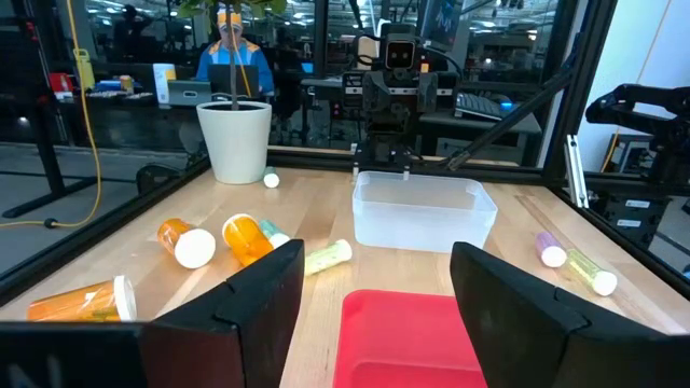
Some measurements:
Say the depth of the spot at column 39, row 73. Use meters. Round it. Answer: 1.9 m
Could you estimate how far the spot at column 56, row 206 is from the camera? Use meters. Round it. Answer: 2.2 m
What is the depth value of the spot at column 428, row 324? Use meters. Round it. Answer: 0.3 m
Which of the spot at column 583, row 206 and the spot at column 54, row 102 is at the front, depth-wise? Answer: the spot at column 583, row 206
camera to the spot at column 56, row 18 distance pls
Use meters. Round it. Answer: 2.1 m
distance from camera to the spot at column 245, row 221? Use meters. Round it. Answer: 0.4 m
Estimate how far the spot at column 56, row 206 lies from the spot at column 56, row 18 in the physical scene. Use meters. Round it. Answer: 1.2 m
